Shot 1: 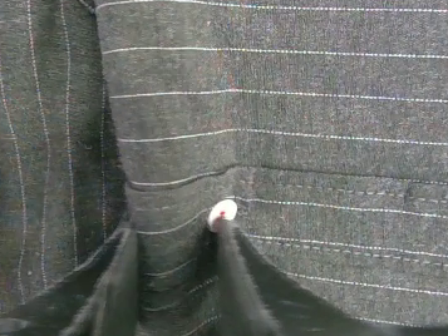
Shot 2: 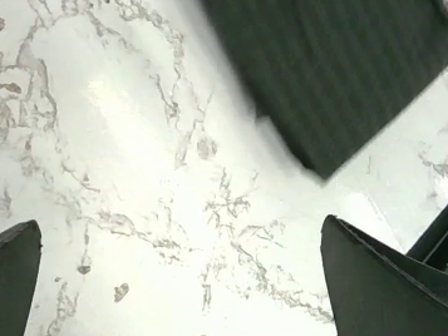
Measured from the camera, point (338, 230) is 0.138 metres away.
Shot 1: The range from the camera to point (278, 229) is 0.160 metres.
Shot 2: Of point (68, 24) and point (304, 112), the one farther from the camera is point (304, 112).
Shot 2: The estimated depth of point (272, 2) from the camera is 0.269 metres.
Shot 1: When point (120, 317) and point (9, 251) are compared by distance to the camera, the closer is point (120, 317).
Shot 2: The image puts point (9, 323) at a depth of 0.118 metres.
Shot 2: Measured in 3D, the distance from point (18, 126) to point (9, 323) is 0.135 metres.
